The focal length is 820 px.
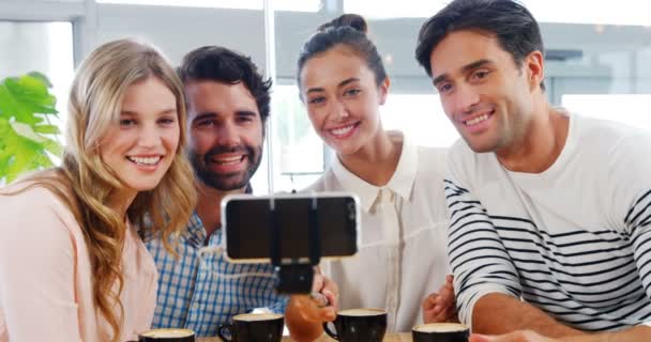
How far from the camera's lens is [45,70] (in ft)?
11.9

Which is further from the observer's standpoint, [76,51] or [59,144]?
[76,51]

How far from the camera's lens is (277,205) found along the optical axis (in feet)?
2.88

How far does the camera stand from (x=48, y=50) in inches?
143

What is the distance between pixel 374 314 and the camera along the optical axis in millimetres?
1448

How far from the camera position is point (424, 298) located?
6.41ft

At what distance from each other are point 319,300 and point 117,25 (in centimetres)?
253

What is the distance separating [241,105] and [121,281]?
0.53 meters

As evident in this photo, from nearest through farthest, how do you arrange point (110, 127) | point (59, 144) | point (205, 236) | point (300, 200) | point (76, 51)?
point (300, 200) → point (110, 127) → point (205, 236) → point (59, 144) → point (76, 51)

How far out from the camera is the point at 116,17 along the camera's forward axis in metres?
3.59

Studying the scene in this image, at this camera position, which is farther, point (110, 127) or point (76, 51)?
point (76, 51)

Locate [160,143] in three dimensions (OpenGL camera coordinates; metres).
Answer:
(-0.32, 0.05, -1.57)

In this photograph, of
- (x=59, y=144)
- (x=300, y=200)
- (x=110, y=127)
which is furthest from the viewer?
(x=59, y=144)

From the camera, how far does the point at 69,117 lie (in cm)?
155

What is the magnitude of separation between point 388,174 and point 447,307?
373mm

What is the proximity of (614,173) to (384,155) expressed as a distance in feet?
1.96

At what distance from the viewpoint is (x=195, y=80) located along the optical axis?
1892mm

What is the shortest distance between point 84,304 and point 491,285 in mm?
790

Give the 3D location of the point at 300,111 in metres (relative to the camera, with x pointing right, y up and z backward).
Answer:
(-0.09, 0.21, -2.90)

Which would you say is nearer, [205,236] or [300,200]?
[300,200]

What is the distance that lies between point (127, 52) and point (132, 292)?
468mm

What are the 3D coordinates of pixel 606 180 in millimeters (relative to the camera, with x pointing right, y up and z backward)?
(550, -18, -1611)

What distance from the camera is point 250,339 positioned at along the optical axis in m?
1.43
